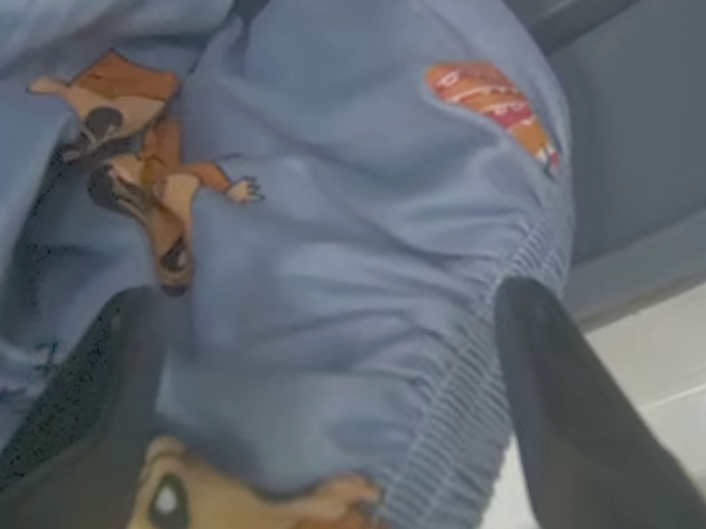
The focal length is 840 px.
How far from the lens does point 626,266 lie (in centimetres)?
15.0

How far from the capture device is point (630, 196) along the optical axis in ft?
0.507

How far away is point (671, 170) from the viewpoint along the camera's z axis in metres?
0.151

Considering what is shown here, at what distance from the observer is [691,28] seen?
0.159m
